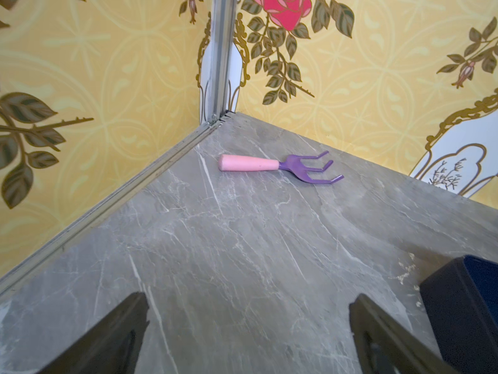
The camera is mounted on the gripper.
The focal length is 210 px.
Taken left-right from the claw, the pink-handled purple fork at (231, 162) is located 0.021 m left.
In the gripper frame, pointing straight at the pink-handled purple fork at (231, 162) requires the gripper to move down.
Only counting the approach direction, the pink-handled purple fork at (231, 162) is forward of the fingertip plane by 0.261 m.
